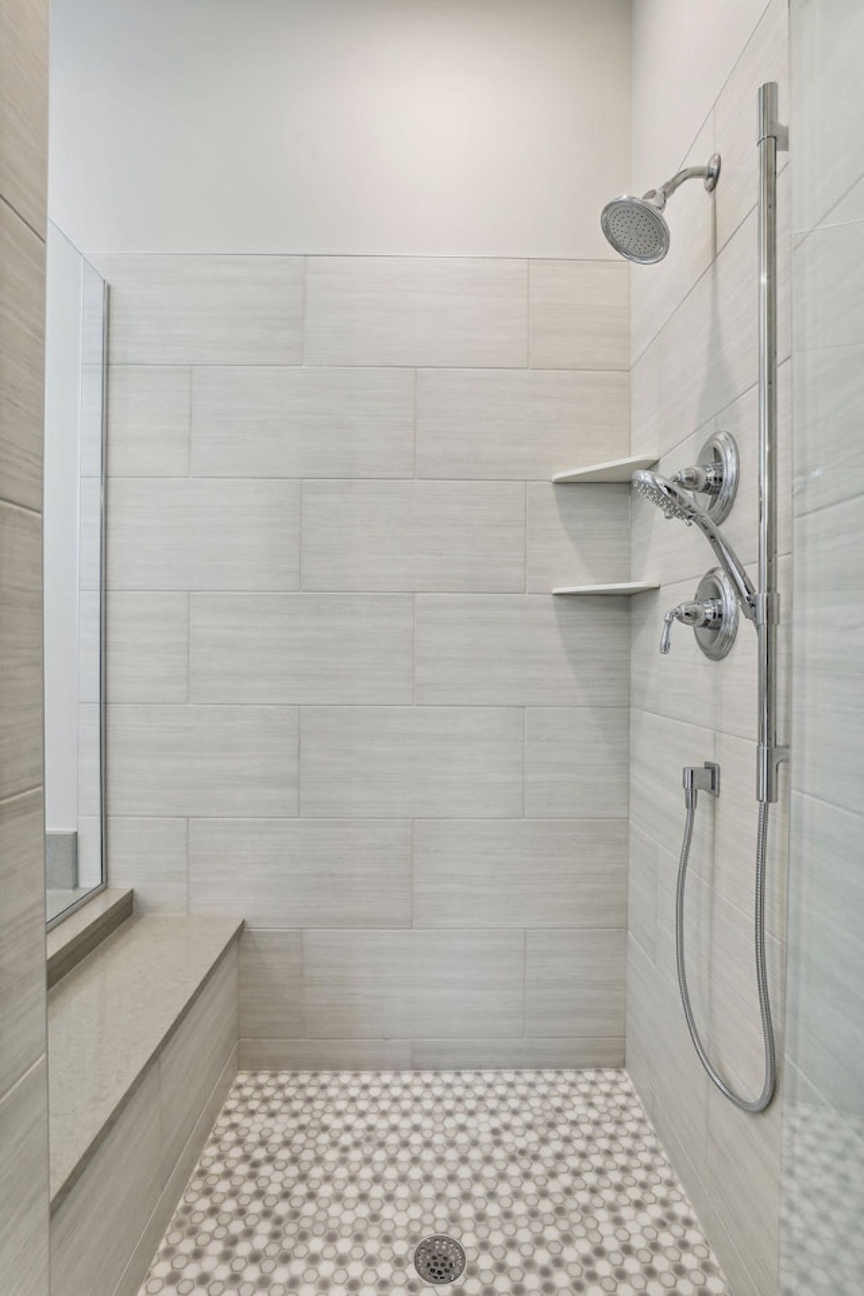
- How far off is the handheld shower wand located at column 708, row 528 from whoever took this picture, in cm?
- I'd estimate 127.2 centimetres.
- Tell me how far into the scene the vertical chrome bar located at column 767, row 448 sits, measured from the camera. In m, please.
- The camera is 1.172 metres from the vertical chrome bar located at column 767, row 448.
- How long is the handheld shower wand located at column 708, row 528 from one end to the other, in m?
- It comes to about 0.285 metres.
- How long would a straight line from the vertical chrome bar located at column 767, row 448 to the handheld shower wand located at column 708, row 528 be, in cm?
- 14.9 centimetres
